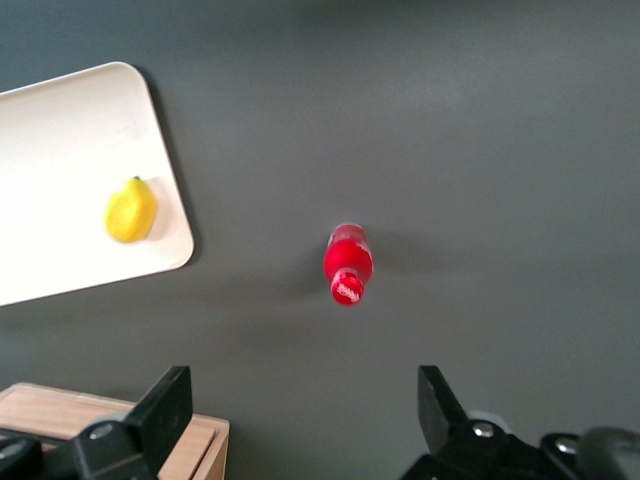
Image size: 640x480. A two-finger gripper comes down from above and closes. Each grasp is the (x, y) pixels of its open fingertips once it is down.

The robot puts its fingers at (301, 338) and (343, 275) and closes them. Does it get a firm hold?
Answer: No

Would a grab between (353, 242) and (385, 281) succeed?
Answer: No

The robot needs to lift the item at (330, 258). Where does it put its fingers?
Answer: [[307, 273], [392, 282]]

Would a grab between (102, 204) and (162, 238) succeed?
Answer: Yes

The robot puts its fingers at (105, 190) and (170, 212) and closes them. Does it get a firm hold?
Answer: Yes

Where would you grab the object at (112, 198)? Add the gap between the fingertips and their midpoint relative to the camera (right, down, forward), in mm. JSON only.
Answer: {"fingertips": [[104, 202], [167, 217]], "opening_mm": 84, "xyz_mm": [-244, -40, 495]}

